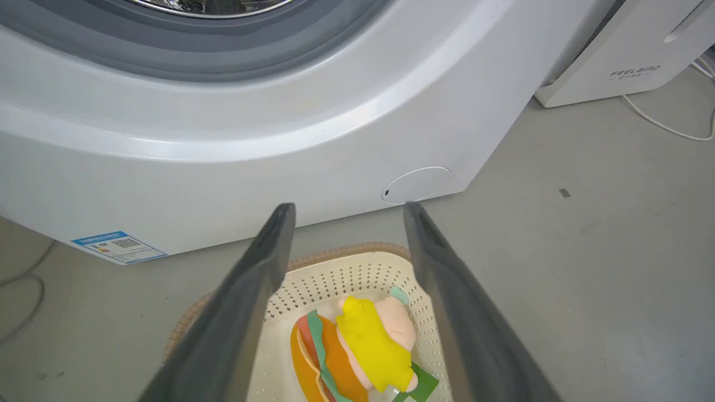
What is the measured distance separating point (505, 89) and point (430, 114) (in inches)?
3.39

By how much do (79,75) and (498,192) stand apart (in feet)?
2.008

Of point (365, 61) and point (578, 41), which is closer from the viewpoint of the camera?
point (365, 61)

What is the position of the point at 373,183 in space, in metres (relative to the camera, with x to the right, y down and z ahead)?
(0.030, -0.016, 0.401)

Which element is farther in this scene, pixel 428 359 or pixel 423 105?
pixel 428 359

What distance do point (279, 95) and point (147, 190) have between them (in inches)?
7.27

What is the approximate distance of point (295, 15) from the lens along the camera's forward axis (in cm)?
23.0

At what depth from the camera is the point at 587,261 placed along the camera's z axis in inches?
18.32

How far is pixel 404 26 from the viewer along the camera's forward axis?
229 millimetres

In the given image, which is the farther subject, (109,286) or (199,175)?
(109,286)

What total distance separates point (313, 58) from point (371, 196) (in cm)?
24.1

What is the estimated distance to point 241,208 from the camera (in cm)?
37.4

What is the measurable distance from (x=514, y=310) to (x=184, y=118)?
1.708 feet

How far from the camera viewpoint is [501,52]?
24.9 centimetres

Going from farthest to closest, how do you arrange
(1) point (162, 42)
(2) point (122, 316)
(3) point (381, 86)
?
(2) point (122, 316), (3) point (381, 86), (1) point (162, 42)

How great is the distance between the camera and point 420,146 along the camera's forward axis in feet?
1.133

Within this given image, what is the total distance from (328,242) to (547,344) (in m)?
0.379

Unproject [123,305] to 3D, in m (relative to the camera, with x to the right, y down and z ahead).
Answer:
(-0.383, 0.184, 0.441)

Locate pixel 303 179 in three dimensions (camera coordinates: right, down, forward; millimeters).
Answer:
(-65, -19, 350)

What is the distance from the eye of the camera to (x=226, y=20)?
10.29 inches

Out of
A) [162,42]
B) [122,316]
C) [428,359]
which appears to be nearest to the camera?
[162,42]

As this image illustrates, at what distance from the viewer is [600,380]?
374 millimetres

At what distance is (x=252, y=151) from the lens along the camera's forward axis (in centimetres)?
29.2
